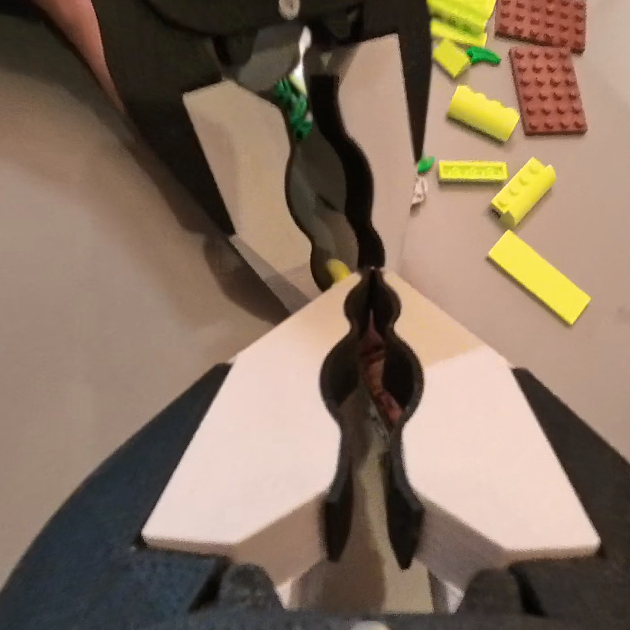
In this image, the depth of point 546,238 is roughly 21.4 cm.
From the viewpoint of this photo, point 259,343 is 10.3 cm away.
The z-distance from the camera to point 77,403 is 19.5 cm.
